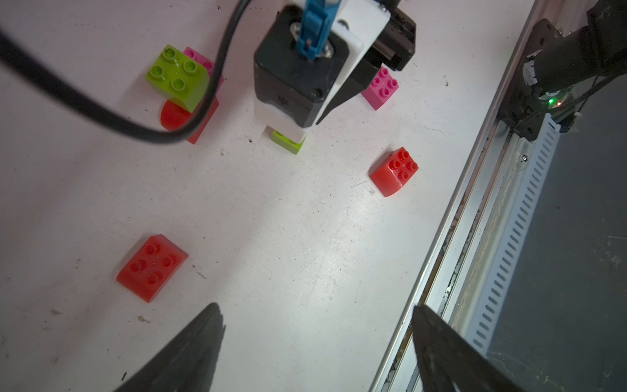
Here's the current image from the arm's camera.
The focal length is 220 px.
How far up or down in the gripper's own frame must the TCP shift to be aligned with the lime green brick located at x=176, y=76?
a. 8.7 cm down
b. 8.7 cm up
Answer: b. 8.7 cm up
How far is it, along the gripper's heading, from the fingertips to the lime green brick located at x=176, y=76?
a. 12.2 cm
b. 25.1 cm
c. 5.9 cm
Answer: a. 12.2 cm
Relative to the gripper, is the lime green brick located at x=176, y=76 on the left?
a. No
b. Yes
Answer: b. Yes
